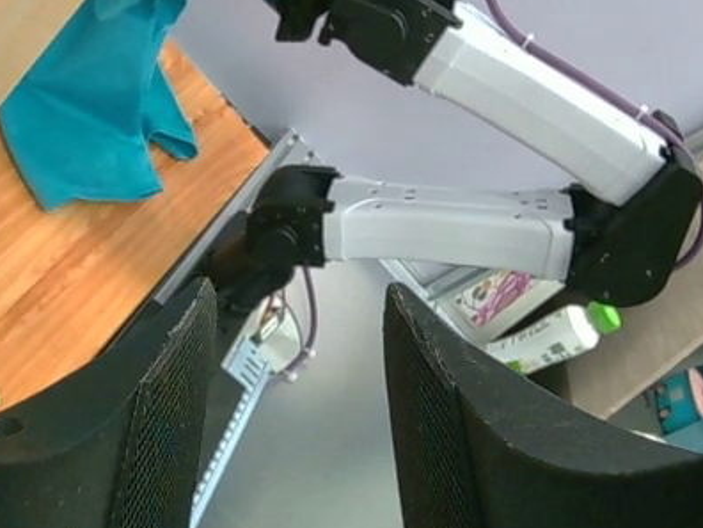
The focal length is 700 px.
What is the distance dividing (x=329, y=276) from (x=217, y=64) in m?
0.297

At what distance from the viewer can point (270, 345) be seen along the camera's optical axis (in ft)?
2.169

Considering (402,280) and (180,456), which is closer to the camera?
(180,456)

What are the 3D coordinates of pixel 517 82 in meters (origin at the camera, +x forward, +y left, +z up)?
(0.454, -0.108, 0.119)

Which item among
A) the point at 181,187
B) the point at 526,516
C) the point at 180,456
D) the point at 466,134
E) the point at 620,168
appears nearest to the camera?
the point at 526,516

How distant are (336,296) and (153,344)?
2.249ft

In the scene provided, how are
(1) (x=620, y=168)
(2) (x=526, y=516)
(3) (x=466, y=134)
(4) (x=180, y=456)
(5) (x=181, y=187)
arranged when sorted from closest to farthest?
1. (2) (x=526, y=516)
2. (4) (x=180, y=456)
3. (1) (x=620, y=168)
4. (5) (x=181, y=187)
5. (3) (x=466, y=134)

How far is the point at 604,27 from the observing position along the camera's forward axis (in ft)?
2.369

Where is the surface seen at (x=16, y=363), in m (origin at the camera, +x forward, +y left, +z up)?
(0.459, 0.226, -0.067)

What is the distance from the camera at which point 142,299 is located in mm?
572

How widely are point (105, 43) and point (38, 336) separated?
0.748 ft

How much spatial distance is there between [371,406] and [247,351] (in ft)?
0.566

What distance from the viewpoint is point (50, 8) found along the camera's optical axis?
16.1 centimetres

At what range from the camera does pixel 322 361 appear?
2.349 ft

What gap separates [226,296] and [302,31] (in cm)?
25.6

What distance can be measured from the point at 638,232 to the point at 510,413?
0.444 meters

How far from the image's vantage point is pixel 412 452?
11.1cm

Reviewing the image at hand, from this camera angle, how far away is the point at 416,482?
10.8cm

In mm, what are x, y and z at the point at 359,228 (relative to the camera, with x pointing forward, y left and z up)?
(547, -5, 28)

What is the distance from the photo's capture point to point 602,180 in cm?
48.3

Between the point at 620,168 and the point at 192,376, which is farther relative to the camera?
the point at 620,168

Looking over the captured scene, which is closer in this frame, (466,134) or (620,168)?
(620,168)

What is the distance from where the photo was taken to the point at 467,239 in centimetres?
53.7
